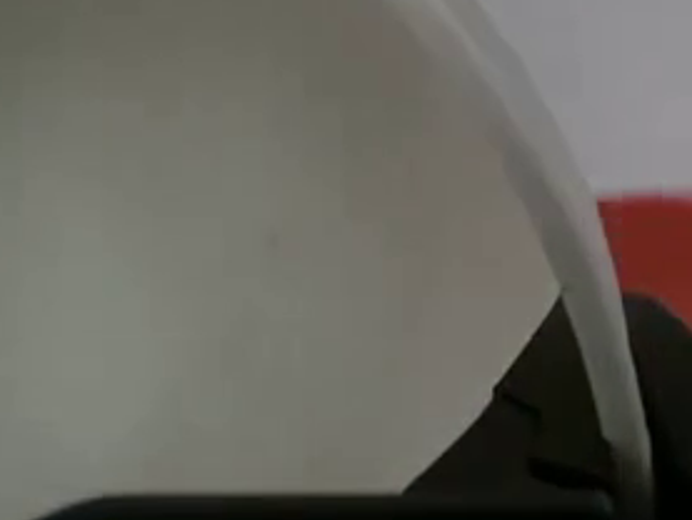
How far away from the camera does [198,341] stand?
0.478ft

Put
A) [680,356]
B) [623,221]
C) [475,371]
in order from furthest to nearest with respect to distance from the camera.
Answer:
[623,221] → [475,371] → [680,356]

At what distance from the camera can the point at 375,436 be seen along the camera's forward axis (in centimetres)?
13.4

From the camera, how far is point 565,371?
0.254 feet

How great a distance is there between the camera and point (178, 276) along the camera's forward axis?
14.4cm

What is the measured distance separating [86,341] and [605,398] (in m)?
0.10

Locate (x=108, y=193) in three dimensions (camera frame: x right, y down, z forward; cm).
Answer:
(-3.8, -1.1, 14.2)

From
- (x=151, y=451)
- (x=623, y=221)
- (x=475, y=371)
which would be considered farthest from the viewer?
(x=623, y=221)

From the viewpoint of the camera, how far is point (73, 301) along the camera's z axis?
0.492ft

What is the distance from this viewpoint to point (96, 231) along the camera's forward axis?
14.5 cm

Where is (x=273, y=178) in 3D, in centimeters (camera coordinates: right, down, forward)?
(-1.1, -1.3, 13.1)

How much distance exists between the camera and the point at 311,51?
0.12m

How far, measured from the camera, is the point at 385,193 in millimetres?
122

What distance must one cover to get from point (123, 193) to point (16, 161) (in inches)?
0.69

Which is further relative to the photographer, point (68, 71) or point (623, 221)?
point (623, 221)

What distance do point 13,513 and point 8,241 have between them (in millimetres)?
49

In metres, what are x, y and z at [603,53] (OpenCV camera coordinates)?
(0.131, -0.106, 0.394)

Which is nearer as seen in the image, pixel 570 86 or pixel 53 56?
pixel 53 56

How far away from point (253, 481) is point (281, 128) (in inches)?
2.39

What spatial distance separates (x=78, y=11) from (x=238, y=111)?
0.03 meters

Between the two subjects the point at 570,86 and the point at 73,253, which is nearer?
the point at 73,253

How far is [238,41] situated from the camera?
12.2 centimetres
